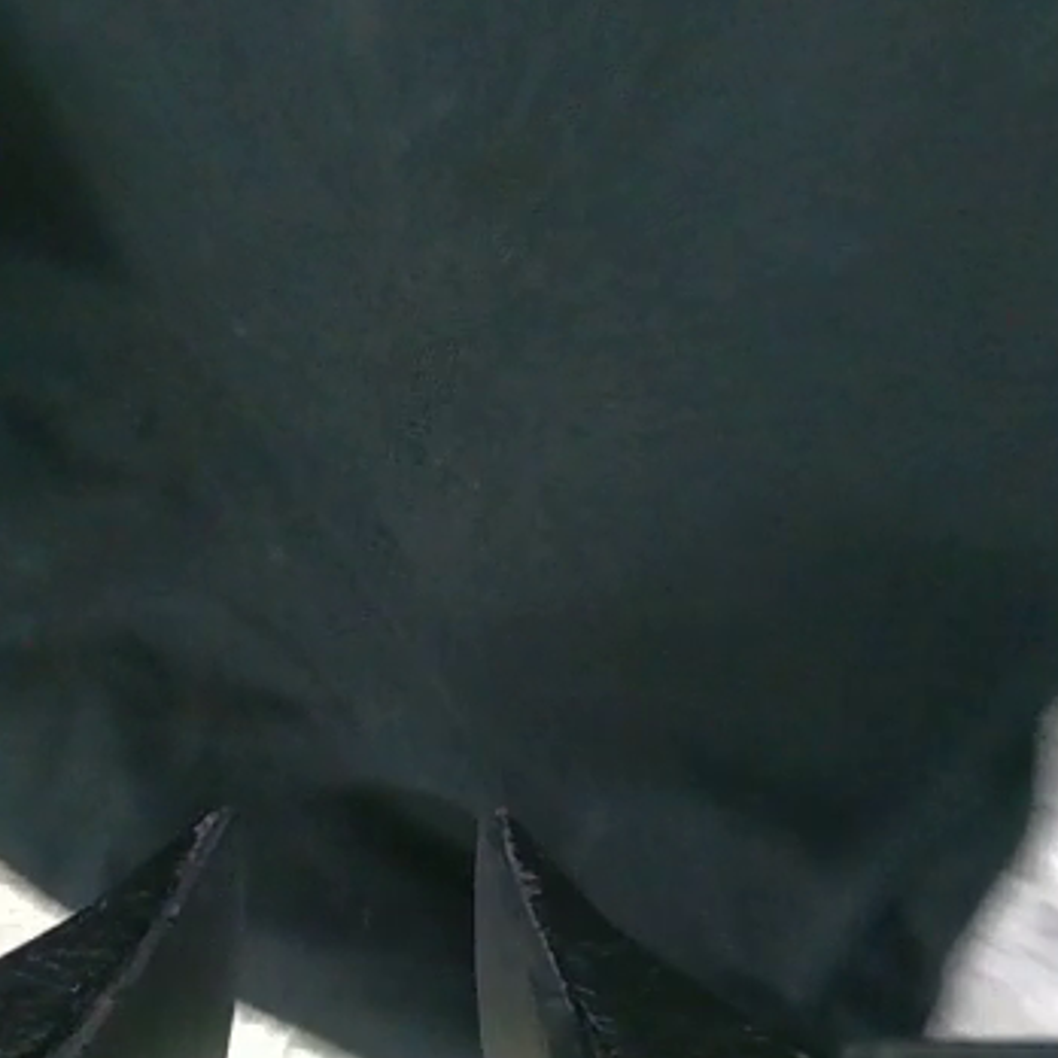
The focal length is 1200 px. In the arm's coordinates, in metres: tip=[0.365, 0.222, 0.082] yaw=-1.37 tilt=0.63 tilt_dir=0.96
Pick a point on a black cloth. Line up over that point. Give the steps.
Black cloth: at (363, 405)
Where the gripper would land: (499, 700)
Error right in the image ~ -0.025 m
Error up in the image ~ 0.043 m
Image right, in the arm's axes = (cos(yaw), sin(yaw)) = (cos(-1.37), sin(-1.37)) = (0.199, -0.980)
Image up, in the arm's axes = (-sin(yaw), cos(yaw)) = (0.980, 0.199)
Move = error right * image right + error up * image up = -0.025 * (0.199, -0.980) + 0.043 * (0.980, 0.199) = (0.037, 0.033) m
New position = tip + move = (0.365, 0.222) + (0.037, 0.033) = (0.402, 0.255) m
Length of the move = sqrt(0.037**2 + 0.033**2) = 0.050 m
Lined up before moving (within 0.02 m)? 0.050 >= 0.02, so no
